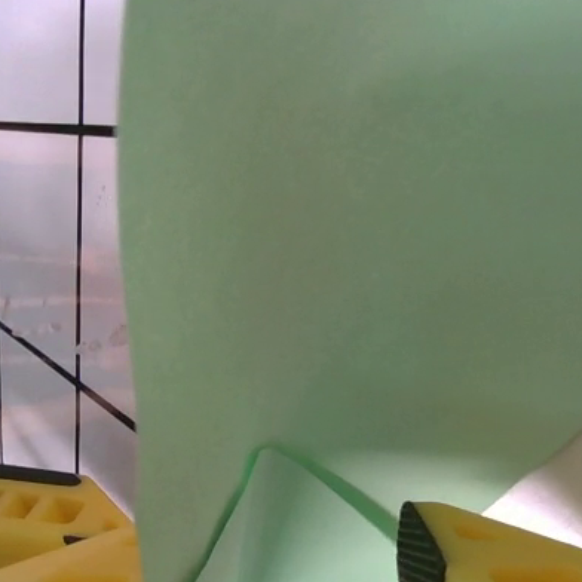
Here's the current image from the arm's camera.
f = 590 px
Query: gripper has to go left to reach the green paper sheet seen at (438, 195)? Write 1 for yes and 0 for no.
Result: 0
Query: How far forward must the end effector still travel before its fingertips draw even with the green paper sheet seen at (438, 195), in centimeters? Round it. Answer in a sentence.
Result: To be level with the green paper sheet seen at (438, 195), the gripper must still advance 3 centimeters.
